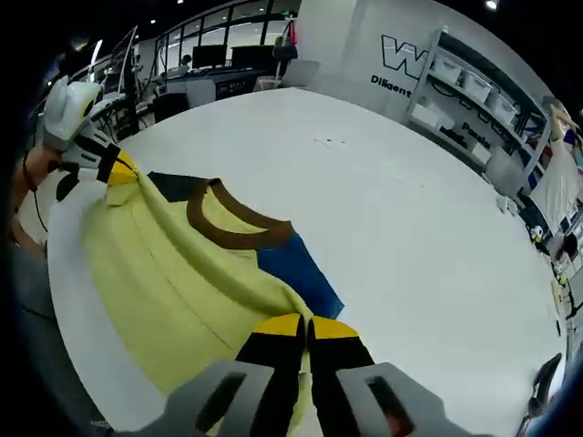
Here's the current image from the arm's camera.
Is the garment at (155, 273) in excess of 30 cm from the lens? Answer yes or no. No.
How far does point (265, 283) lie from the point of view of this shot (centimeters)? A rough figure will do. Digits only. 13
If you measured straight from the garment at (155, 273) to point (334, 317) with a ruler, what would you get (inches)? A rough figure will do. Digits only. 7
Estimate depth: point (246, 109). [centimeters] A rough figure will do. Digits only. 47
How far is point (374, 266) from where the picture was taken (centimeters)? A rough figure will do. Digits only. 20
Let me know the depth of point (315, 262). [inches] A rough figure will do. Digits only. 7
